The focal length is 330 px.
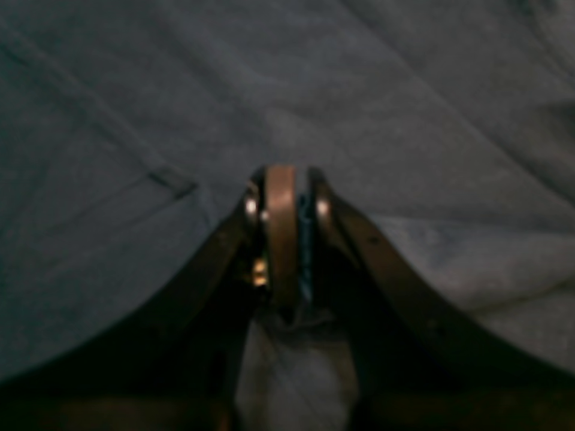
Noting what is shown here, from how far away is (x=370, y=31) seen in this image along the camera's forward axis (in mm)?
136

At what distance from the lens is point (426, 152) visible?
0.471 feet

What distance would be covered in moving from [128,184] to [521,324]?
7.60 inches

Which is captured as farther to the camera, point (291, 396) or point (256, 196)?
point (291, 396)

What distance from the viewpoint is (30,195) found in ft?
0.419

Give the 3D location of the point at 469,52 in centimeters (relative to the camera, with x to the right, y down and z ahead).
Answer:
(8.1, -7.2, 14.2)

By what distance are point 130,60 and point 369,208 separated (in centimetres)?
11.2

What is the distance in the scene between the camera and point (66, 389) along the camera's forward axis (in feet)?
0.152

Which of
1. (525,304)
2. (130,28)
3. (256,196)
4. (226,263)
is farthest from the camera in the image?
(525,304)

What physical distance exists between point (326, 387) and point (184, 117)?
0.132 m

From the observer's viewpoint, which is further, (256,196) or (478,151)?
(478,151)

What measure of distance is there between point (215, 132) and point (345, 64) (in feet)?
0.201

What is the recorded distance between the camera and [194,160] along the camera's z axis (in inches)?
5.23

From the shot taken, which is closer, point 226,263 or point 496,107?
point 226,263

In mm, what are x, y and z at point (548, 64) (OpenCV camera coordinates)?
(122, -70, 148)

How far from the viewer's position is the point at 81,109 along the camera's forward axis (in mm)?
126

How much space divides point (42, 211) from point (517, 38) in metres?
0.214

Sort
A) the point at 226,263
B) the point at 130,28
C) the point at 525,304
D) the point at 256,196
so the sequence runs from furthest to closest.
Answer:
the point at 525,304, the point at 130,28, the point at 256,196, the point at 226,263

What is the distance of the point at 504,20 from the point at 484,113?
42 millimetres

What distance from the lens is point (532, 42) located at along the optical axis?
0.146 metres

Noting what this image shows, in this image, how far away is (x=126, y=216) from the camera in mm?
132

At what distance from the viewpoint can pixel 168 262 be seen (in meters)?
0.135

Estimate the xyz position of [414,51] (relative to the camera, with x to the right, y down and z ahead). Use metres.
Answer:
(0.055, -0.071, 0.139)
